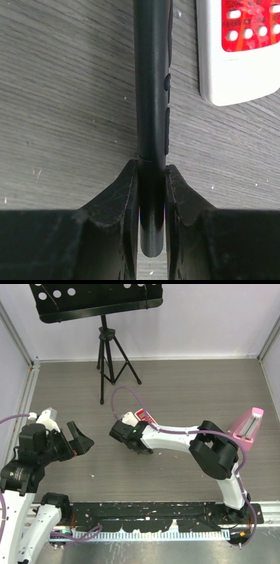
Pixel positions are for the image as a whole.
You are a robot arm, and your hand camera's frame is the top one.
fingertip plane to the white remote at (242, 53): 4 cm.
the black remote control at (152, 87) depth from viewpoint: 10 cm.
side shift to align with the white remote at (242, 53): Right by 5 cm.
